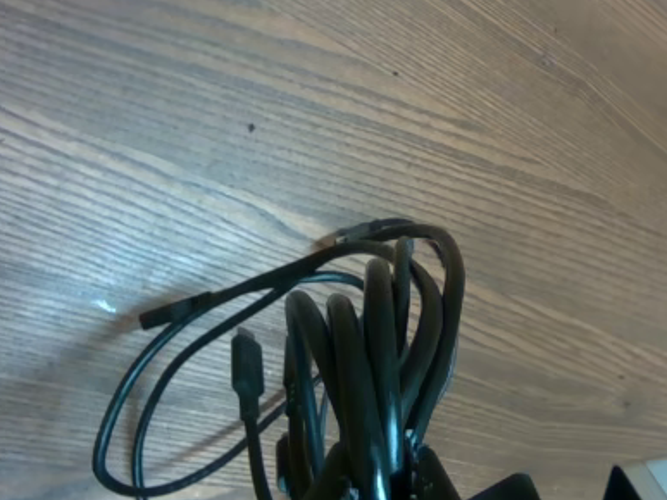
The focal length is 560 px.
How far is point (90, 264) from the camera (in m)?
0.279
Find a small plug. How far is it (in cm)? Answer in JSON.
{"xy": [247, 371], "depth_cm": 32.0}
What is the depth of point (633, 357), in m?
0.531
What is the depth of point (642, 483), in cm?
20.7
